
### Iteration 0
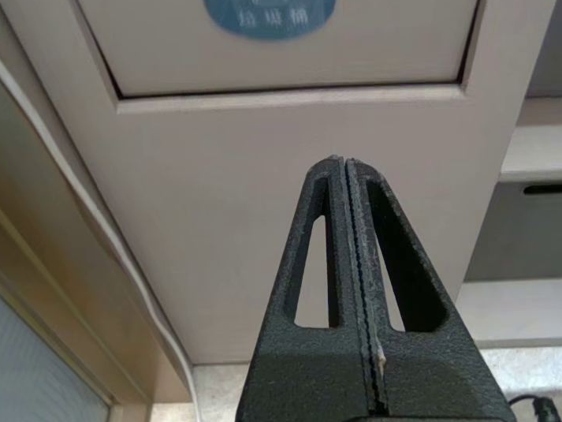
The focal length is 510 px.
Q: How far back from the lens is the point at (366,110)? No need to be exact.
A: I'd say 43 cm.

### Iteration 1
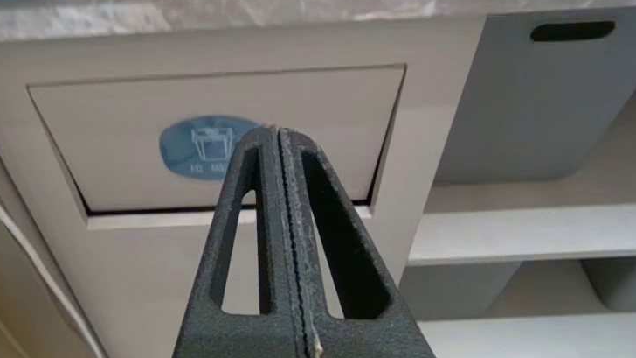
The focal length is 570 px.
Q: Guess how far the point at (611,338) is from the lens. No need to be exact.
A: Roughly 110 cm from the viewpoint.
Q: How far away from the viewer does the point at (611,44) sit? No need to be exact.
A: Roughly 59 cm.
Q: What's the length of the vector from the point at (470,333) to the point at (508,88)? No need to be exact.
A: About 60 cm apart.
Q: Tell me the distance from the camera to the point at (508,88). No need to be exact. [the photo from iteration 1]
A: The camera is 63 cm from the point at (508,88).
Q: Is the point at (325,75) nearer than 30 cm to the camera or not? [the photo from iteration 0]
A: No.
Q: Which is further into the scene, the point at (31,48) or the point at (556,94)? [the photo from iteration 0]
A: It would be the point at (556,94).
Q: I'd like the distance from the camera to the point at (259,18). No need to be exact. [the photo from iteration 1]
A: About 35 cm.
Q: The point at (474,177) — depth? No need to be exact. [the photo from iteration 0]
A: Roughly 49 cm.
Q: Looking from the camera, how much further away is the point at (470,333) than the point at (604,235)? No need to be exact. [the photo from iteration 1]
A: That's about 35 cm.
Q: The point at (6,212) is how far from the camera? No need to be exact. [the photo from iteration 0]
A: The camera is 47 cm from the point at (6,212).
